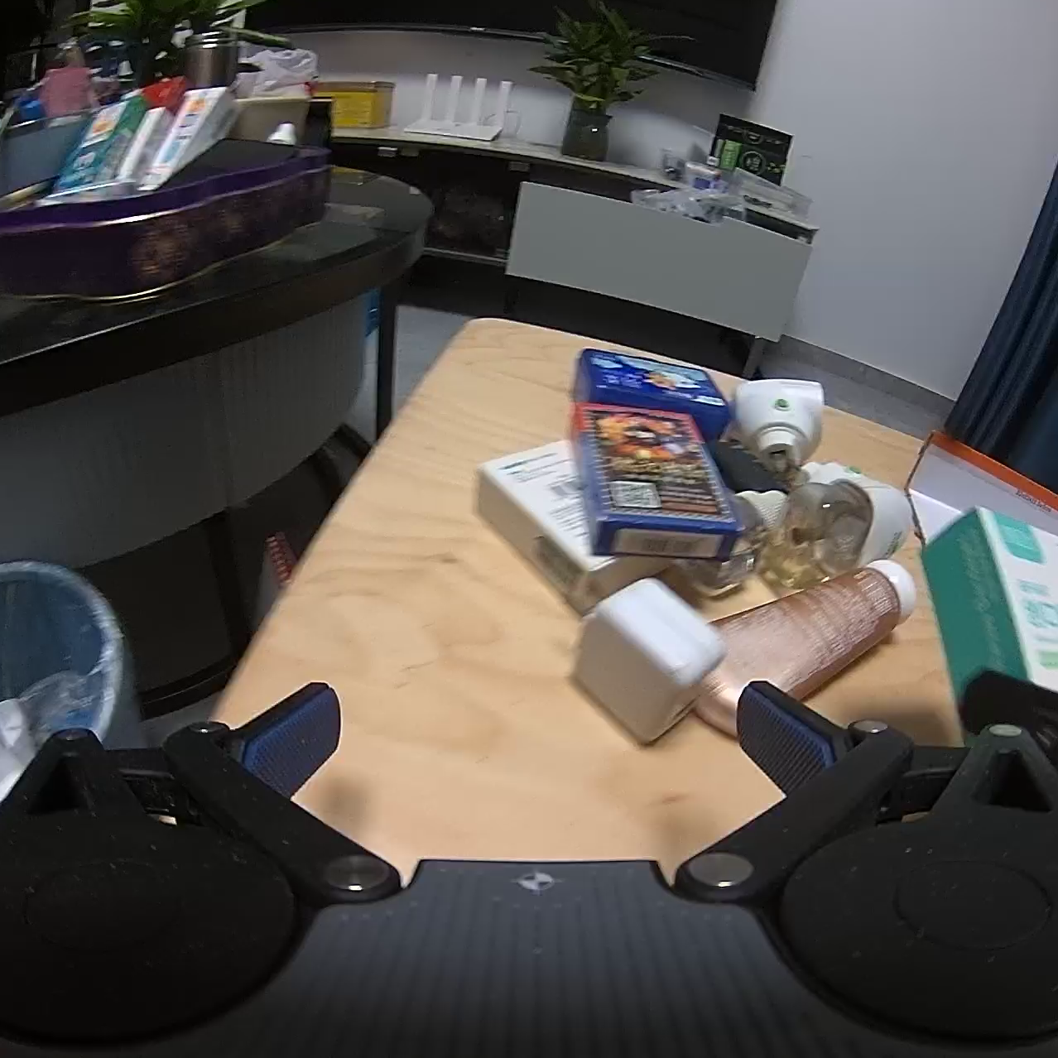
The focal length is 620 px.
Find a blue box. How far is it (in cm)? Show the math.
Position in the image: (605, 376)
Edge pixels: (576, 367), (730, 413)
Size in the image = √((730 - 576)² + (413 - 367)²) = 161 px
Actual size ≈ 9.7 cm
Depth = focal length · actual size / size in the image = 620 · 9.7 / 161 = 37.4 cm
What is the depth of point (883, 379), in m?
1.646
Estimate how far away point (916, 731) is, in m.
0.230
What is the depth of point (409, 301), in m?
1.447
